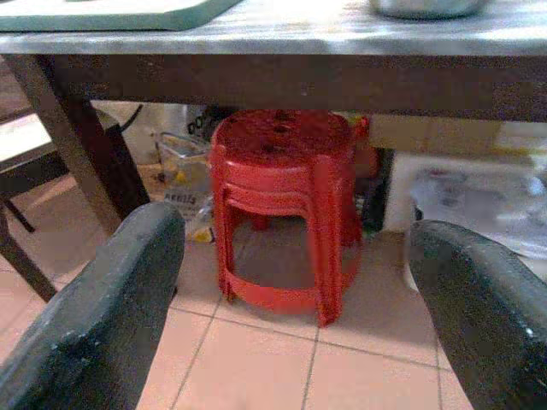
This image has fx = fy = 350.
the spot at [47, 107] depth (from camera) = 52.8 cm
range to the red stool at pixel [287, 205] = 65.2 cm
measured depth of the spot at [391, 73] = 35.4 cm
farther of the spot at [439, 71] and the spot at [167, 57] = the spot at [167, 57]
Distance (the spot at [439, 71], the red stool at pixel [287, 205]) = 36.8 cm
